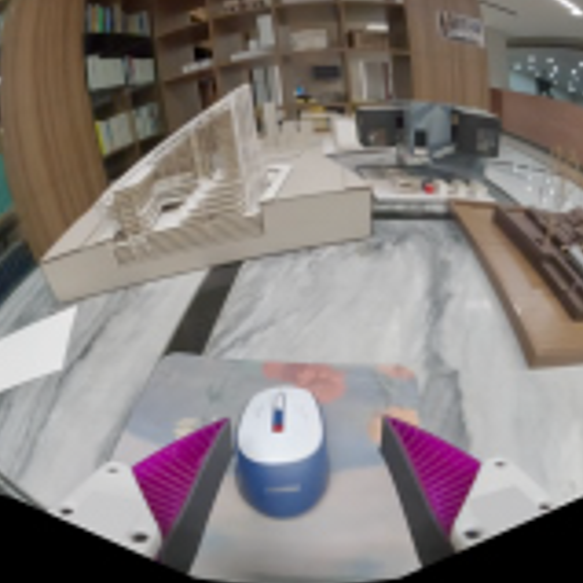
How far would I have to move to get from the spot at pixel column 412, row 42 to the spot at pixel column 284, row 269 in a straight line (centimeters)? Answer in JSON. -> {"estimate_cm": 260.8}
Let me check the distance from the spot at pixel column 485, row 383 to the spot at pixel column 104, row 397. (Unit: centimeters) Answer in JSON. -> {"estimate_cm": 37.5}
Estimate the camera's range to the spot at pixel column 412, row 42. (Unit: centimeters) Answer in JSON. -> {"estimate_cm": 182.9}
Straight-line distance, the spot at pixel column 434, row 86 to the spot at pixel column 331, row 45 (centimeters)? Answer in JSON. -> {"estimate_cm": 92.8}
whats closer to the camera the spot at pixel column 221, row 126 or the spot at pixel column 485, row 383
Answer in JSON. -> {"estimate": "spot at pixel column 485, row 383"}
